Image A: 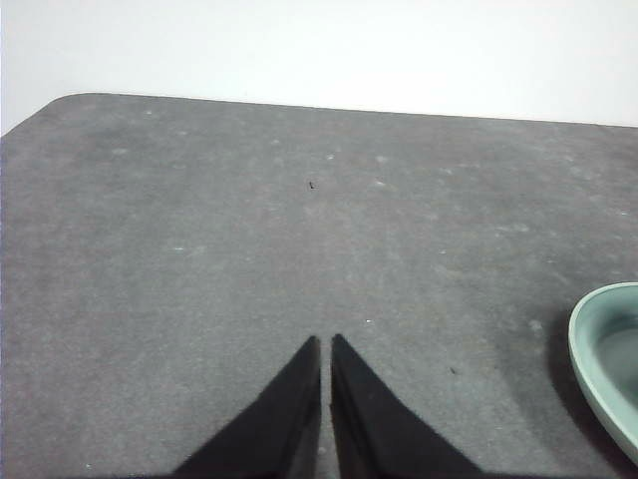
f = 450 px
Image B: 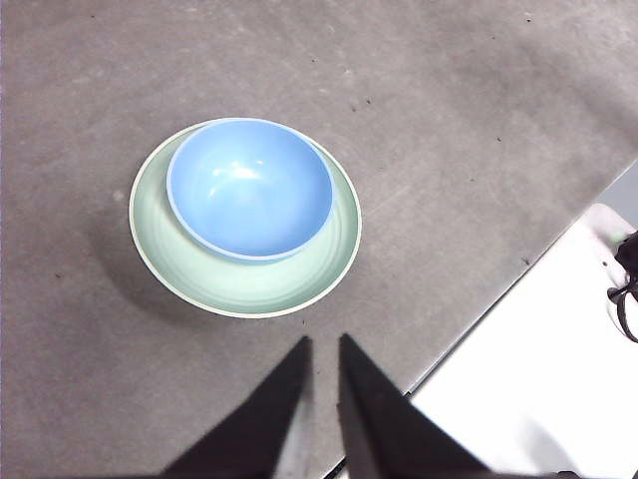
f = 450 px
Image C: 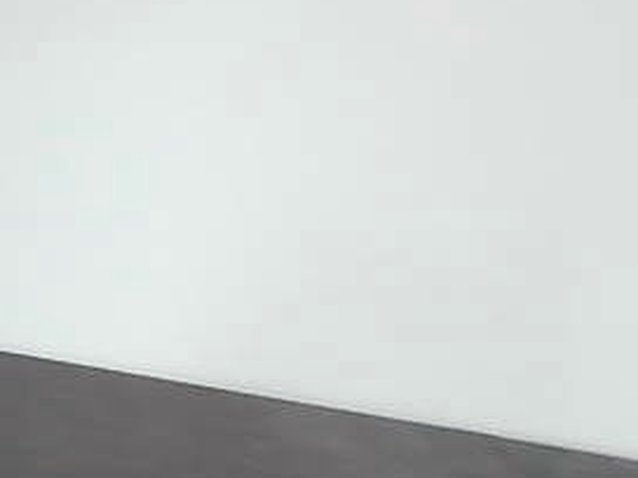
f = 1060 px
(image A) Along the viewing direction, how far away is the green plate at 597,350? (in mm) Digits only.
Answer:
305
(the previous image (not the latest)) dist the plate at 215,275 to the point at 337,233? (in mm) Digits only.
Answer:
115
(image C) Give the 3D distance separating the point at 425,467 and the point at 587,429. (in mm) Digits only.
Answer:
197
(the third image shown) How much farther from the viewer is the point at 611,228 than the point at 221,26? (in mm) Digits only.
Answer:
165
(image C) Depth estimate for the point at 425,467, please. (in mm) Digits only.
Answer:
829
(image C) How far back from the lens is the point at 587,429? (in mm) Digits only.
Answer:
955
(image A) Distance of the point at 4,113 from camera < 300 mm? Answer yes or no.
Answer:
no
